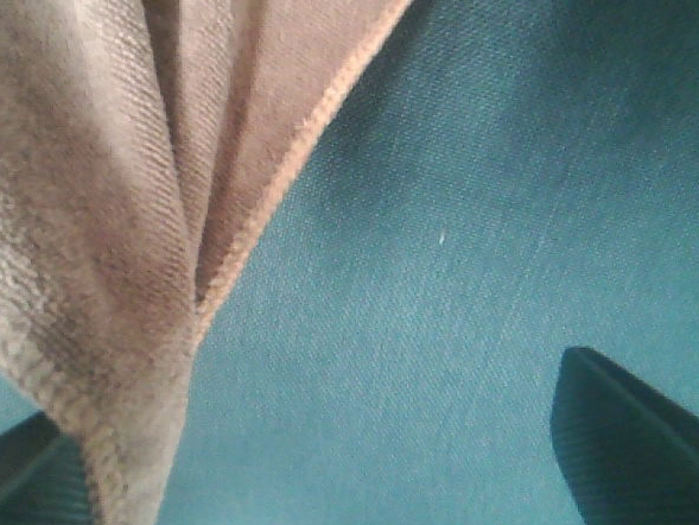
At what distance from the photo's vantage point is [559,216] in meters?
0.206

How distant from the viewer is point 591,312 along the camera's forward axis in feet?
0.730

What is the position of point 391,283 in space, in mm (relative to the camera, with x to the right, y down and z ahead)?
(15, 8, 217)

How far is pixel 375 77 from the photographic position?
18.5 cm

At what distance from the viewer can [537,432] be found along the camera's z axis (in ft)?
0.804

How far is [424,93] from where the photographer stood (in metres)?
0.188

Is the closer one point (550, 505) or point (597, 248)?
point (597, 248)

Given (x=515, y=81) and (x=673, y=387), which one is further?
(x=673, y=387)

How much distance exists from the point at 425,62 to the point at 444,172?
0.121 ft

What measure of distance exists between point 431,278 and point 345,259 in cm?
3.2

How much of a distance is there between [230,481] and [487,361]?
0.117m

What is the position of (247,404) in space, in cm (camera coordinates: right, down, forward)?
(-4.0, 5.6, 23.7)

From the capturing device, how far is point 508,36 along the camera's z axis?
0.181m

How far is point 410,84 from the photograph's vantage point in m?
0.187

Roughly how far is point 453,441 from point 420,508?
0.037 metres

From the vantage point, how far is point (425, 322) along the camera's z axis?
8.83 inches

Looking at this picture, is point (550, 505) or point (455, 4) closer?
point (455, 4)

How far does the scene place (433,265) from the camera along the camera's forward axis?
0.214 meters

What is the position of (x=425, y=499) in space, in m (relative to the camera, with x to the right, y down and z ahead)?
(0.032, 0.100, 0.258)

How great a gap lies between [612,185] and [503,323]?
63mm

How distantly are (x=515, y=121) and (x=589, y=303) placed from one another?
7.6cm
